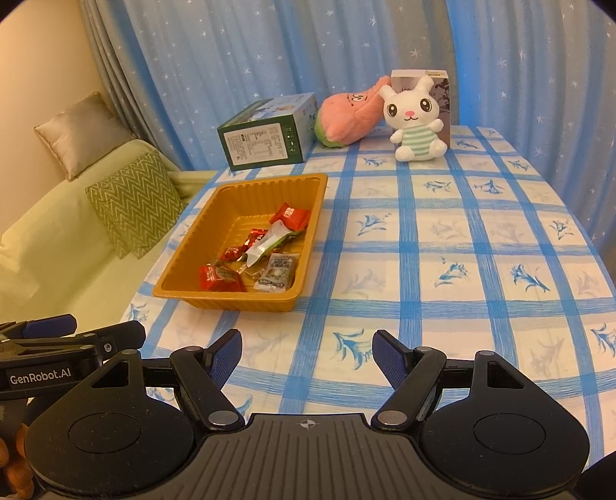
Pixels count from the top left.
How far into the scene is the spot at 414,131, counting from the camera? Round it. 53 centimeters.
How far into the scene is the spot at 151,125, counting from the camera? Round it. 124 centimeters.
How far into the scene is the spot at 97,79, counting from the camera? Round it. 106 centimeters.
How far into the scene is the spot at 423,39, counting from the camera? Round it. 55 centimeters.
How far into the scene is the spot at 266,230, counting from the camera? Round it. 48 centimeters.
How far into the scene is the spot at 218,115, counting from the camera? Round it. 113 centimeters.
